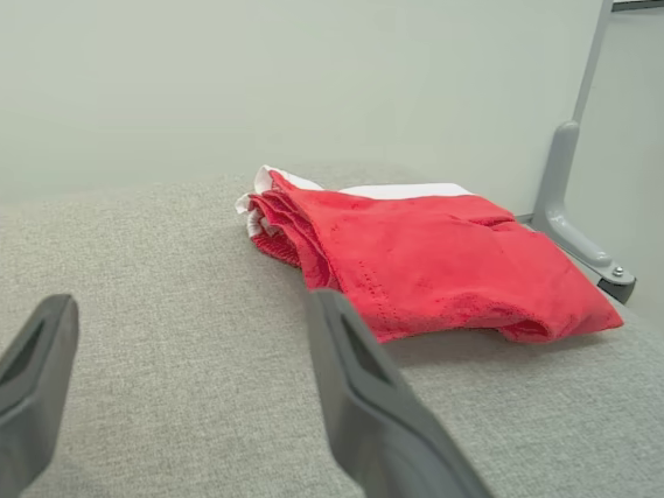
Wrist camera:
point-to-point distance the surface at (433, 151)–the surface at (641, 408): 705 millimetres
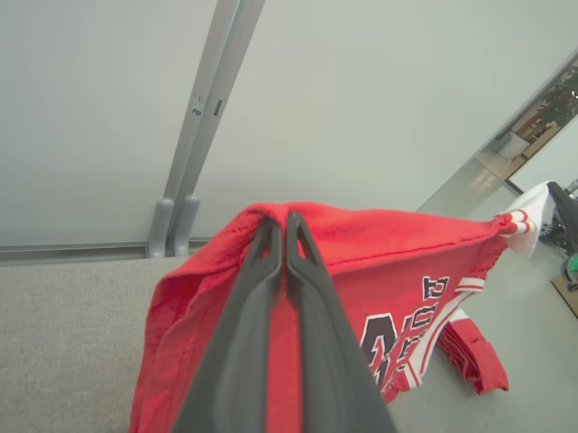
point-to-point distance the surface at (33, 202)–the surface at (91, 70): 314 millimetres
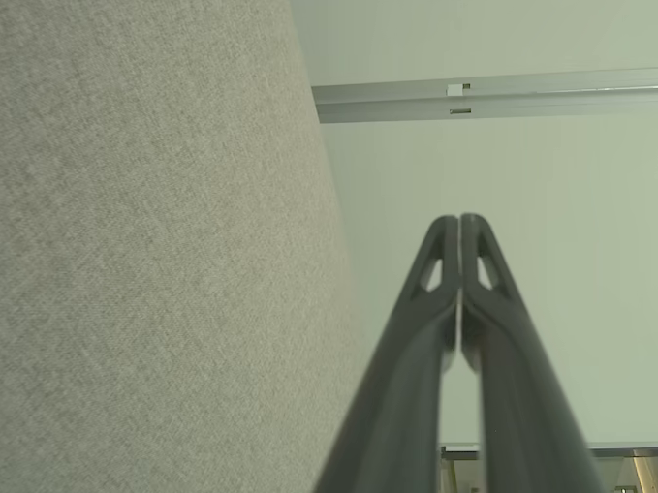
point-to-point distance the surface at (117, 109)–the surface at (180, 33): 61 millimetres
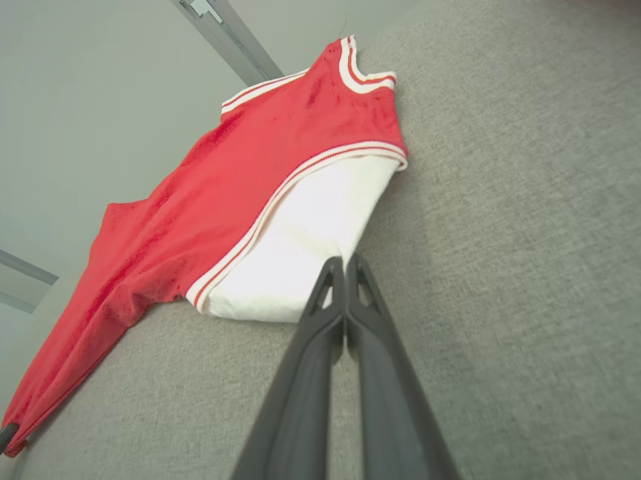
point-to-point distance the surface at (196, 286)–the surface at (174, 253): 65 millimetres
